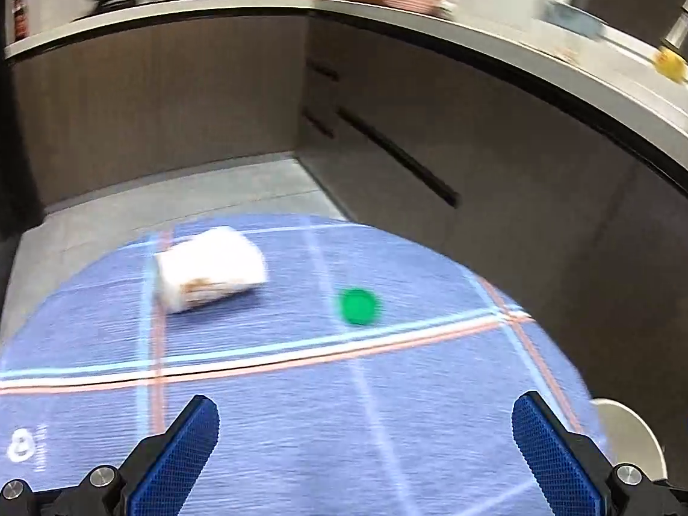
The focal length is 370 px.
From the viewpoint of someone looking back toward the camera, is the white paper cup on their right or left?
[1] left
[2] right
[2] right

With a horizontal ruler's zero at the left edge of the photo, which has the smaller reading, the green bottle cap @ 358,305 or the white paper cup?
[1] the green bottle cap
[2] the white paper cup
[2] the white paper cup

